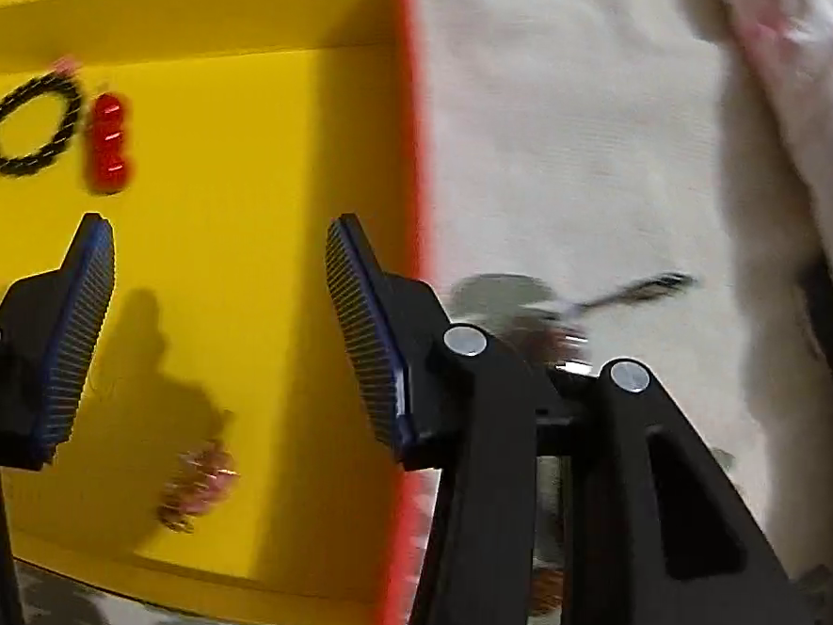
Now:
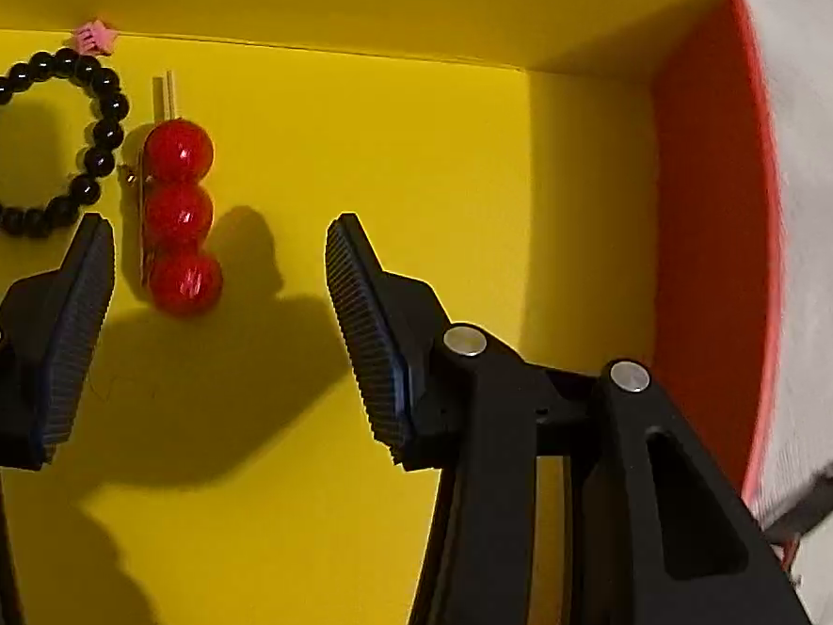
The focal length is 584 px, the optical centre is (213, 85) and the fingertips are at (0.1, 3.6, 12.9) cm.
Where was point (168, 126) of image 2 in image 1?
[106, 96]
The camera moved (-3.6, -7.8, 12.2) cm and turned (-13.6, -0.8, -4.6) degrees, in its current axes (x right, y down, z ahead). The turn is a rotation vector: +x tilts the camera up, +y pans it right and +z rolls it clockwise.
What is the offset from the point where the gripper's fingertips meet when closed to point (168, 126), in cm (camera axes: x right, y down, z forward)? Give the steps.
In image 1: (106, 96)
Lens distortion: small
Corrected for the turn = (106, 96) rotated by (13.6, 0.8, 4.6) degrees = (117, -53)
Parallax in y = -53 − 126 = -179 px
Pixels from centre = -53 − 85 = -138 px
Depth = (focal length × move down − pixels from centre × move ahead) ÷ parallax = (584 × (-7.8) − (-138) × 12.2) ÷ (-179) = (-4555.2 − (-1683.6)) ÷ (-179) = -2871.6 ÷ (-179) = 16.0 cm
Right of the camera = (x − centre x) × depth ÷ focal length = (168 − 213) × 16.0 ÷ 584 = -1.2 cm
Down from the camera = (y − centre y) × depth ÷ focal length = (126 − 85) × 16.0 ÷ 584 = 1.1 cm
Offset = (right, down, depth) − fingertips = (-1.2, 1.1, 16.0) − (0.1, 3.6, 12.9) = (-1.3, -2.5, 3.1) cm
Between the fingers? no
